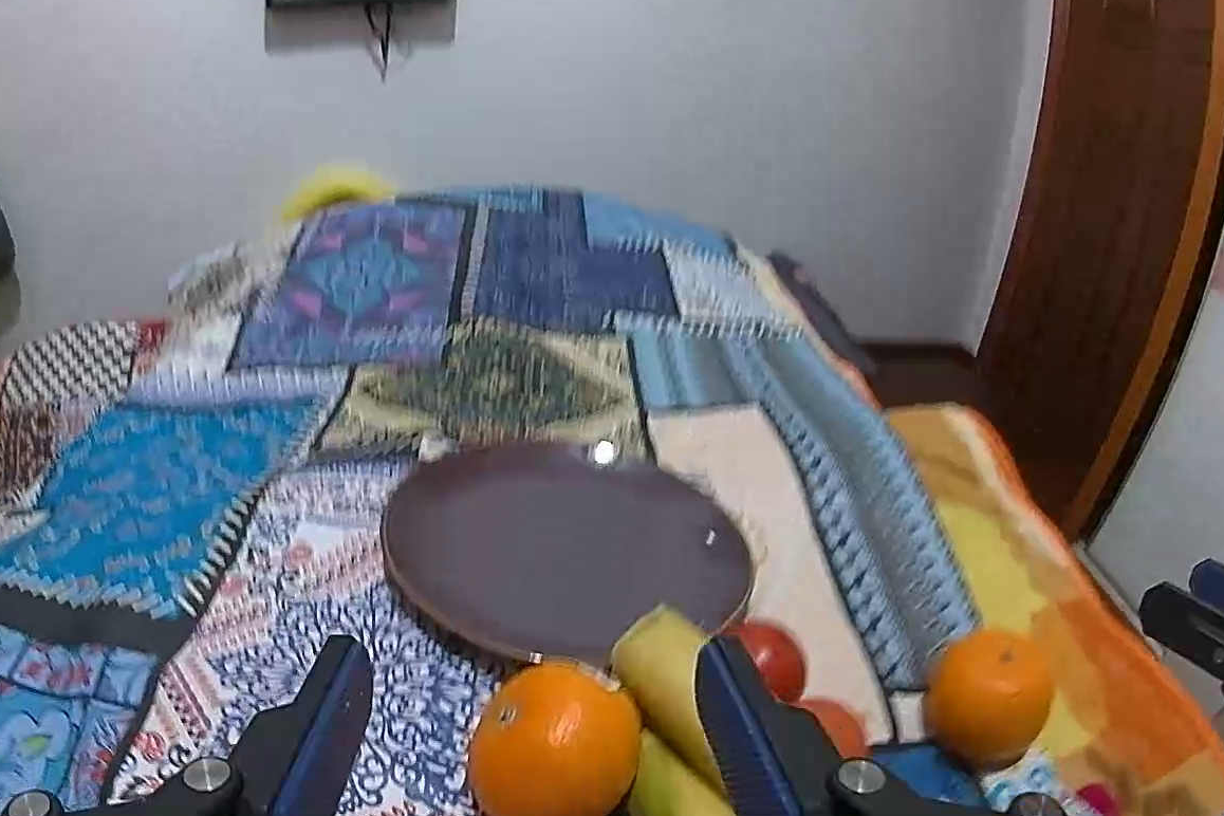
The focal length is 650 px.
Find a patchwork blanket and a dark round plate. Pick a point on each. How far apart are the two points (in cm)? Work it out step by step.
Patchwork blanket: at (144, 540), depth ≈ 32.0 cm
Dark round plate: at (532, 550), depth ≈ 34.5 cm
Difference across the image ≈ 22.0 cm
Depth difference = 34.5 - 32.0 = 2.5 cm
Distance = √(difference across the image² + depth difference²) = √(22.0² + 2.5²) = 22.1 cm
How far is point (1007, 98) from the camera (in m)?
1.445
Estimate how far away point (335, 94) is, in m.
1.183
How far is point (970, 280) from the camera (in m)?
1.880
